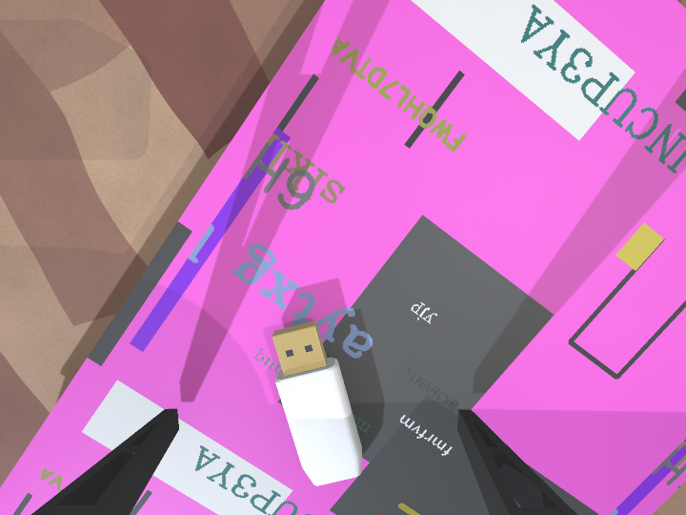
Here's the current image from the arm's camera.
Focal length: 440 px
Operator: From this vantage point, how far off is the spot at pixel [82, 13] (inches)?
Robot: 5.1 in.
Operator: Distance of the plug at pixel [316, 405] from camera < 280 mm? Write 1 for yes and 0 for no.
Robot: 1
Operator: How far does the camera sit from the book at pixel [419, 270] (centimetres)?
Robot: 11.9 cm.
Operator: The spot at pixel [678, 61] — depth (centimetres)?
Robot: 10.8 cm.
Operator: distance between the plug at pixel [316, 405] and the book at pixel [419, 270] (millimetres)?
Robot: 46 mm.
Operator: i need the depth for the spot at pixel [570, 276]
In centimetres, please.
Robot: 11.9 cm.
